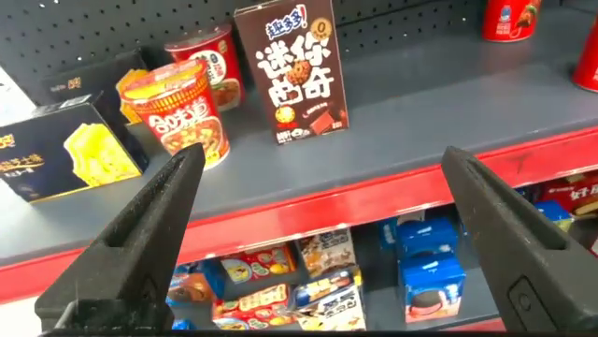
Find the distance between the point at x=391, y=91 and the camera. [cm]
Roughly 40.7 centimeters.
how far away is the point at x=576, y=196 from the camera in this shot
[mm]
Roughly 620 millimeters.
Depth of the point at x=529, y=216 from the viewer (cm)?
Roughly 8.3 centimeters.
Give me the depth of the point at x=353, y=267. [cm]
Roughly 54.8 centimeters.
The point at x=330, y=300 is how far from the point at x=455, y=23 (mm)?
Roughly 498 millimeters.
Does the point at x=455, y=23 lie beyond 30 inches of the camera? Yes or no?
No.
